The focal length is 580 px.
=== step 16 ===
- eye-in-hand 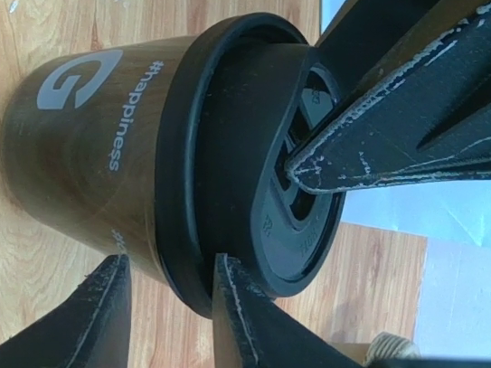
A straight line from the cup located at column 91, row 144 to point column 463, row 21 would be 3.9 in long.
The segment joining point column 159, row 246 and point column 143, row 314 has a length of 5.9 in.
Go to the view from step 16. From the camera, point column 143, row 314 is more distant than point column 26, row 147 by 3.9 in.
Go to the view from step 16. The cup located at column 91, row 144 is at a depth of 6.4 in.
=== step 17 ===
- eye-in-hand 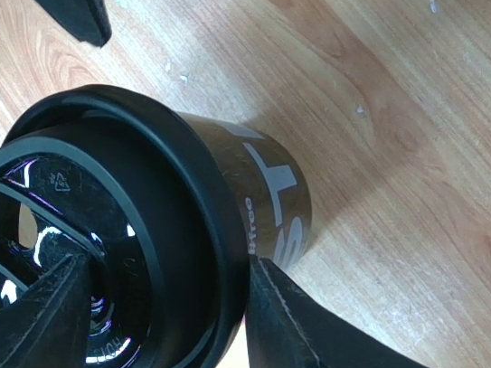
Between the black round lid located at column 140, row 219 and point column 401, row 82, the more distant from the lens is point column 401, row 82.
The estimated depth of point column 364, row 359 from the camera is 3.3 in.
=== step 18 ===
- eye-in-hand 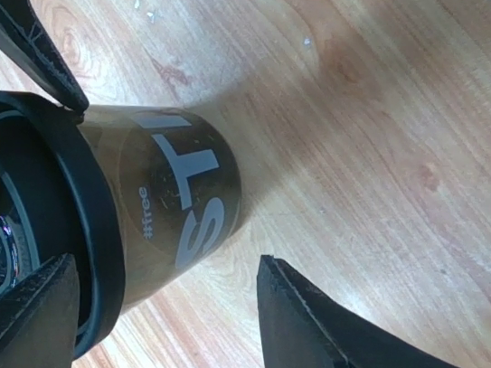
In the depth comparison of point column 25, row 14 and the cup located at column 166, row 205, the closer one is point column 25, row 14.
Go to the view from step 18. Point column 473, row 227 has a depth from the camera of 7.9 in.
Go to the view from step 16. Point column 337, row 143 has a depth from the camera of 6.4 in.
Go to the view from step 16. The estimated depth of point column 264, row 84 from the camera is 5.9 in.
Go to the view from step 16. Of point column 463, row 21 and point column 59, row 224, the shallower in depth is point column 463, row 21.
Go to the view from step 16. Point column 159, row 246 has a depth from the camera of 5.8 in.
